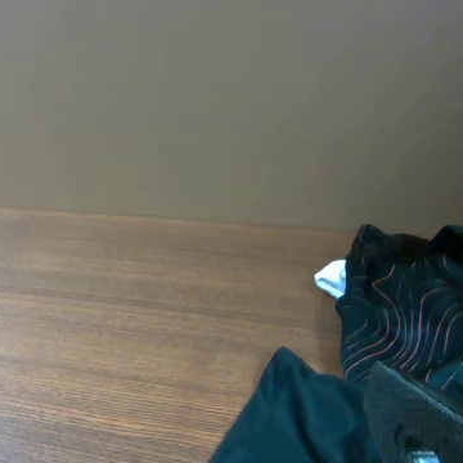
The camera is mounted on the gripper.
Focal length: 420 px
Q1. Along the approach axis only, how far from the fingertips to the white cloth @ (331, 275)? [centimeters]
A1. 32.8 centimeters.

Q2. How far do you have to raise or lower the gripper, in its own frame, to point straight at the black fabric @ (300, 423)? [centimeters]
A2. 18.4 centimeters down.

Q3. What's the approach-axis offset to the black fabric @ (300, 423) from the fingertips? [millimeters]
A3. 147 millimeters.

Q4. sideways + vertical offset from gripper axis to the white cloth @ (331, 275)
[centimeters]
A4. 17.1 centimeters to the right and 16.6 centimeters down.

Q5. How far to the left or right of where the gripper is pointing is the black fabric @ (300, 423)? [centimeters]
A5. 9.1 centimeters to the right.

